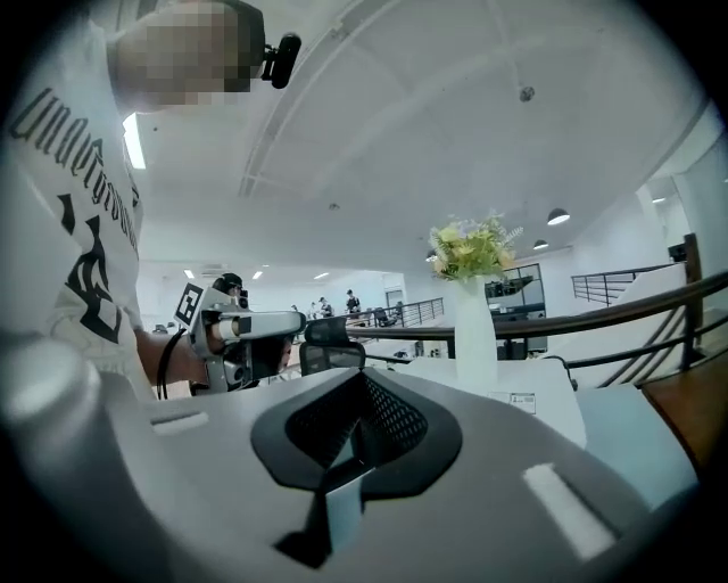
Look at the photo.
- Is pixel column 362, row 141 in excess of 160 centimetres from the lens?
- yep
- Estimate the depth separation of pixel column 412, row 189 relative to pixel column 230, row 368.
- Close to 300.9 centimetres.
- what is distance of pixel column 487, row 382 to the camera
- Roughly 28.7 centimetres.
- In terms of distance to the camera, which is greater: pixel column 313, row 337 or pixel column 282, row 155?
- Pixel column 282, row 155, by depth.
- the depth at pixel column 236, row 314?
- The camera is 17.8 centimetres from pixel column 236, row 314.
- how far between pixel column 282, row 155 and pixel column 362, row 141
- Straight line: 122.8 centimetres.
